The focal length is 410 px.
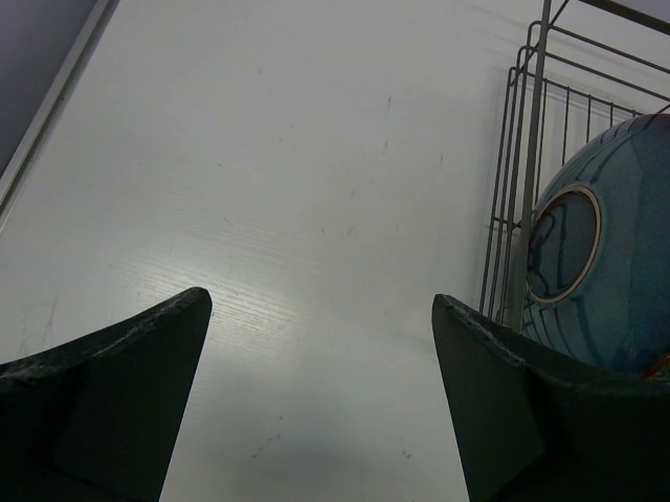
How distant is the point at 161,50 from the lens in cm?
40.6

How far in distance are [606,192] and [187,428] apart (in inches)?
14.26

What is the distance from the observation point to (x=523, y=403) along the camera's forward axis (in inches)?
3.05

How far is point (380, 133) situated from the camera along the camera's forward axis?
17.05 inches

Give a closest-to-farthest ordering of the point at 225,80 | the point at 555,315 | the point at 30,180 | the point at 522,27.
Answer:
the point at 555,315
the point at 30,180
the point at 225,80
the point at 522,27

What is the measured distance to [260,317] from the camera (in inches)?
14.50

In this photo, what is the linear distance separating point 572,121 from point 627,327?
0.335m

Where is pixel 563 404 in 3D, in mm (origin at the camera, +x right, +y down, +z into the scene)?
(36, 23, 64)

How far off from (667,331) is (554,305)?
7.5 centimetres

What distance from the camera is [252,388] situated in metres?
0.354

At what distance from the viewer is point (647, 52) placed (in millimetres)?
541

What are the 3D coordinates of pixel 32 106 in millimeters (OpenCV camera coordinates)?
(-278, -137, 374)

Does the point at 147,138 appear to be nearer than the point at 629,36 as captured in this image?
Yes

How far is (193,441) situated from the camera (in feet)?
1.100

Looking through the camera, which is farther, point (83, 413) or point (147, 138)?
point (147, 138)

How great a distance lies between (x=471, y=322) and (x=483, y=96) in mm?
432

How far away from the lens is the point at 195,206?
0.379m
